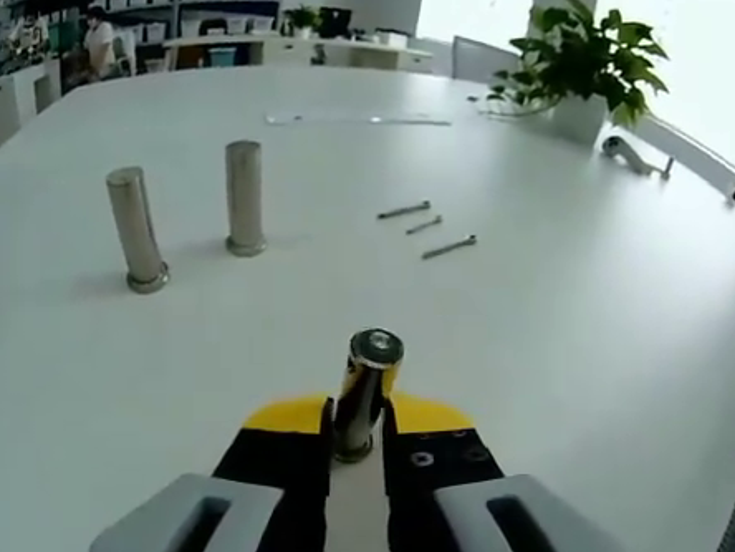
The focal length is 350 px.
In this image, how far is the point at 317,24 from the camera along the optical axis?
2.644 m

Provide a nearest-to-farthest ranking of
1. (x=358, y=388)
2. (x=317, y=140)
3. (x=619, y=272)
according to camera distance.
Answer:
(x=358, y=388)
(x=619, y=272)
(x=317, y=140)

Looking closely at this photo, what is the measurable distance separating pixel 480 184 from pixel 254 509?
1.138 ft

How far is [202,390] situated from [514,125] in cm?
72.8

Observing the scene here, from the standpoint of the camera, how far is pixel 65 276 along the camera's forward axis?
0.509 feet

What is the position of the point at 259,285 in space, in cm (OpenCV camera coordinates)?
(-5.9, 0.6, 18.4)

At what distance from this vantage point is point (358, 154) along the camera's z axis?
0.350m

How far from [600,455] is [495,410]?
6.4 centimetres

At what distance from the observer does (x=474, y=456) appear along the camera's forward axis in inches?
2.88

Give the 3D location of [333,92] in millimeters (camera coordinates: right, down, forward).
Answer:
(-63, -349, 602)

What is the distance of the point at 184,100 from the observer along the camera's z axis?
1.546 feet

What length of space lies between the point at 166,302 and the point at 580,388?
224 mm

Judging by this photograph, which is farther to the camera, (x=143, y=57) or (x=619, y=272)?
(x=143, y=57)

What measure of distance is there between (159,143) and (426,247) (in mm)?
307

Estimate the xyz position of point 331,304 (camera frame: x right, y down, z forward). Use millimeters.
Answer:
(-18, 15, 183)

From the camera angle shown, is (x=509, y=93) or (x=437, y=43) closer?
(x=509, y=93)

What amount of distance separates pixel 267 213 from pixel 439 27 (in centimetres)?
423.2

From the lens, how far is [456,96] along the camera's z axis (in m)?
0.792

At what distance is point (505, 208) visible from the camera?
1.009 ft

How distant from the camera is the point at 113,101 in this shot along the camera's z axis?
462mm

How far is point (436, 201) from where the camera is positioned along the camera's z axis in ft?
0.967

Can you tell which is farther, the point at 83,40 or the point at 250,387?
the point at 83,40

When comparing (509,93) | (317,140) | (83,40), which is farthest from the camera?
(83,40)
